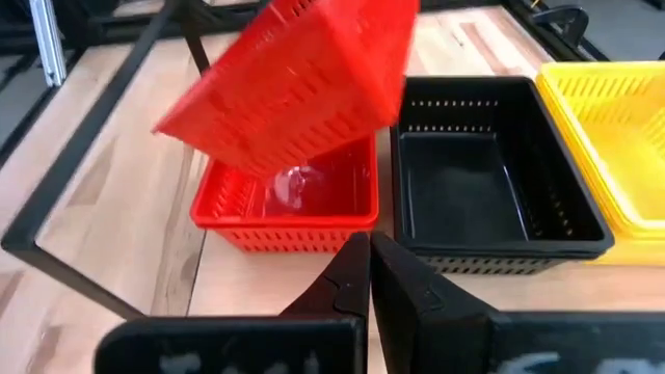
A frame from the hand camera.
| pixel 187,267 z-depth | 302 mm |
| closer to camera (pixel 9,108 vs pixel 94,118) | pixel 94,118 |
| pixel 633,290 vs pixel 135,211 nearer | pixel 633,290 |
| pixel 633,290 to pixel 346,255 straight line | 293 mm |
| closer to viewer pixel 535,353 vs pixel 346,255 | pixel 535,353 |
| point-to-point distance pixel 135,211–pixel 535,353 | 385 mm |
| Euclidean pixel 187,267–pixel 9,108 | 405 mm |
